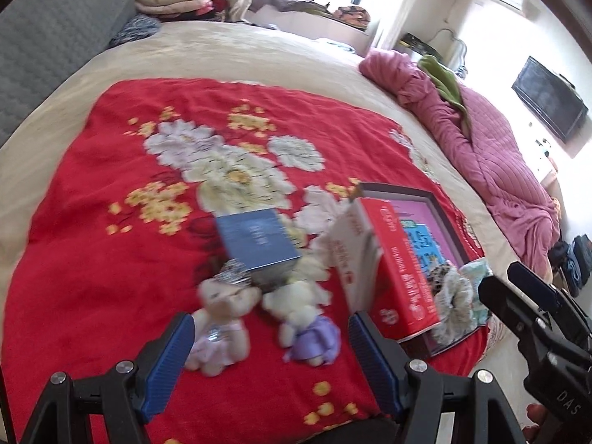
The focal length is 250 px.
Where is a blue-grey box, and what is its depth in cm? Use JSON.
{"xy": [257, 244], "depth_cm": 26.3}
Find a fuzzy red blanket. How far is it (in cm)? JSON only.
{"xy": [103, 215], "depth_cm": 28.1}
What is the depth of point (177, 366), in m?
0.090
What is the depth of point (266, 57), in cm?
79.6
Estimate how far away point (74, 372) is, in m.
0.182
